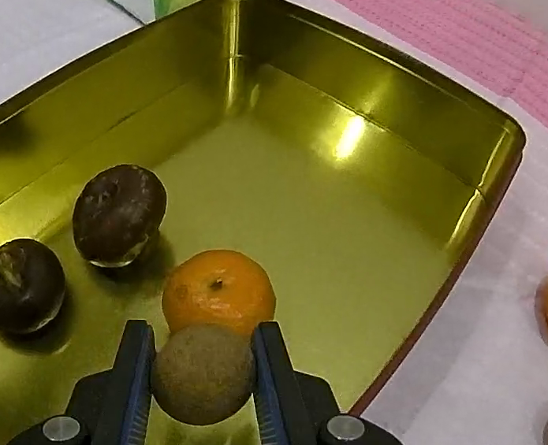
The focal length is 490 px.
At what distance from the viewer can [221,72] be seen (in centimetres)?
26.8

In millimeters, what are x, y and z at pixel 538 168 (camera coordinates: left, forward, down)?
(-153, 248, -29)

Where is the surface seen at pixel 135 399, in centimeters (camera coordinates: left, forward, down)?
(2.5, 8.5, 3.4)

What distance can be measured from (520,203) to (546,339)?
0.251ft

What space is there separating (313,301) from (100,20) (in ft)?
0.816

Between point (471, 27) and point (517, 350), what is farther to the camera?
point (471, 27)

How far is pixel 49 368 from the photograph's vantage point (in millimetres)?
159

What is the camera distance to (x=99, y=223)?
0.556ft

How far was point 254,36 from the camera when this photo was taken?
0.264 meters

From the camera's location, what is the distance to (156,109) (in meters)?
0.244

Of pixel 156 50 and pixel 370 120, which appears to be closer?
pixel 156 50

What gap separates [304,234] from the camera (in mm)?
206

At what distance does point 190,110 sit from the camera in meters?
0.246

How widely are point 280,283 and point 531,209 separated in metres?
0.142

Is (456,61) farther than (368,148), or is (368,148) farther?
(456,61)

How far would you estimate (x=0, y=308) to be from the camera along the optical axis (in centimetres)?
15.2

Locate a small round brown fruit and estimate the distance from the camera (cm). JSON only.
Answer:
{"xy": [204, 376], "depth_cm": 9.8}

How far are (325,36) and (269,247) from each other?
4.54 inches

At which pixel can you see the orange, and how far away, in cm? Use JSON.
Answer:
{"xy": [220, 293], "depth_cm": 15.3}
